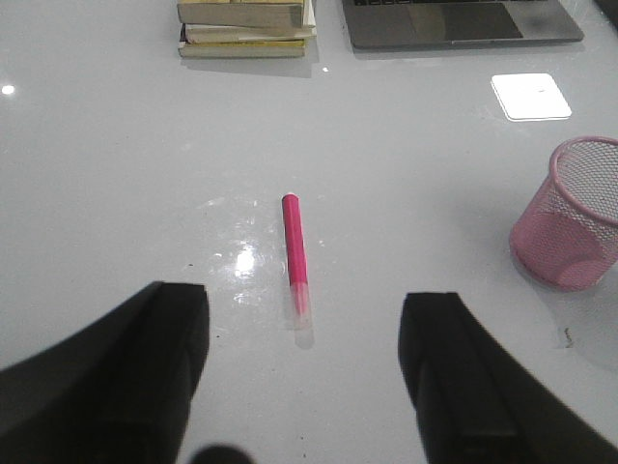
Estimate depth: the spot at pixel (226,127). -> approximately 51.3 centimeters
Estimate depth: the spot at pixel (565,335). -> approximately 38.0 centimeters
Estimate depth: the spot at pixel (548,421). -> approximately 7.2 centimeters
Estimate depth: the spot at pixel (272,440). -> approximately 32.9 centimeters
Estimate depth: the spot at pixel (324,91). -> approximately 55.3 centimeters
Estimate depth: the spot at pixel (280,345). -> approximately 36.9 centimeters
